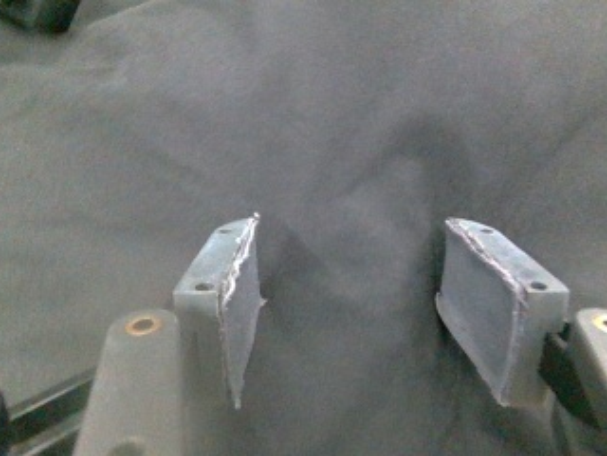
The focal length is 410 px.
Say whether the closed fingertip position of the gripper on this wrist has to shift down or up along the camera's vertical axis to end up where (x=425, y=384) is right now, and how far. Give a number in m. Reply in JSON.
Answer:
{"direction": "down", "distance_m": 0.037}

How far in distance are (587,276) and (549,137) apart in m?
0.05

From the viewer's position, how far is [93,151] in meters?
0.15

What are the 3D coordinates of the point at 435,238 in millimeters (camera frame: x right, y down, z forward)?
(43, 3, 134)

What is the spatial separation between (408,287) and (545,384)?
52mm

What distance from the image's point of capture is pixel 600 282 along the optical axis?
122mm

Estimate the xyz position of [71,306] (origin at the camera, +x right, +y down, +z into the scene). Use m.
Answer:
(-0.068, 0.023, 0.123)

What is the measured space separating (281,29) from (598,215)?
0.14m

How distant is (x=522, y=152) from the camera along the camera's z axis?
0.14 m

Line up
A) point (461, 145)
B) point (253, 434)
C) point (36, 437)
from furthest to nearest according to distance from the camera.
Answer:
1. point (461, 145)
2. point (253, 434)
3. point (36, 437)

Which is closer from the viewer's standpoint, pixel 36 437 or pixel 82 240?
pixel 36 437

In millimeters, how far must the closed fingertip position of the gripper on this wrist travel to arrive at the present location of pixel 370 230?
24

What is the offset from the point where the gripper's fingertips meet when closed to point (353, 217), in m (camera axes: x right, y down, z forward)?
(0.005, -0.010, 0.024)

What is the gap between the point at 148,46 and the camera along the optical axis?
17.3 cm

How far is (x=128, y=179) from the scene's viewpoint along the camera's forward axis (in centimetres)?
14.7

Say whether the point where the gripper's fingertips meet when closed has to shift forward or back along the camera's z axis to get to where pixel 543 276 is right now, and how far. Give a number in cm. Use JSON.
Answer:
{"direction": "back", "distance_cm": 3.5}

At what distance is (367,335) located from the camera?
11.8cm

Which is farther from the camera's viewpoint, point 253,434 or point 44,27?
point 44,27

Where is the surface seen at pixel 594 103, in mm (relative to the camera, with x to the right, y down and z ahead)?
(105, -45, 145)

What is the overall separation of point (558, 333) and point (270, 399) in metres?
0.07

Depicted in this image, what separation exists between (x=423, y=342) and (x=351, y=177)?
60mm

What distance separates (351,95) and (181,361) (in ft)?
0.41

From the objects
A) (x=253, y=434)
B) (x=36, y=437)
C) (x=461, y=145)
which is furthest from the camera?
(x=461, y=145)

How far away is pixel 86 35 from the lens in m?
0.18

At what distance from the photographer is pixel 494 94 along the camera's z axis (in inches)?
5.75

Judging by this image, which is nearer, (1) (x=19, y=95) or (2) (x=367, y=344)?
(2) (x=367, y=344)

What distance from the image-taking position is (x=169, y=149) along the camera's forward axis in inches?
6.01
